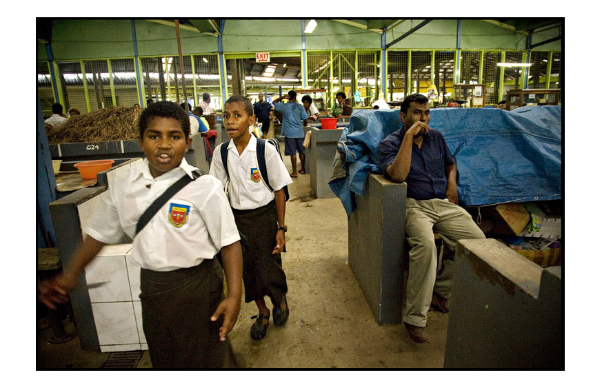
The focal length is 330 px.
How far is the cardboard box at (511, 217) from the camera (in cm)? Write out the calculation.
Endpoints: (487, 215), (530, 215)
Physical size ≈ 34.5 cm
Apparent size = 530 − 487 = 43 px
Depth = focal length × physical size / apparent size = 330 × 34.5 / 43 = 264.8 cm
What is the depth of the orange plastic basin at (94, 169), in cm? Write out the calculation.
Endpoints: (74, 166), (114, 161)
Physical size ≈ 34.9 cm
Apparent size = √((114 − 74)² + (166 − 161)²) = 40 px
Depth = focal length × physical size / apparent size = 330 × 34.9 / 40 = 287.9 cm
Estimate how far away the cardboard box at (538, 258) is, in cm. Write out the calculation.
Endpoints: (515, 250), (561, 249)
Physical size ≈ 36.1 cm
Apparent size = √((561 − 515)² + (250 − 249)²) = 46 px
Depth = focal length × physical size / apparent size = 330 × 36.1 / 46 = 259.0 cm
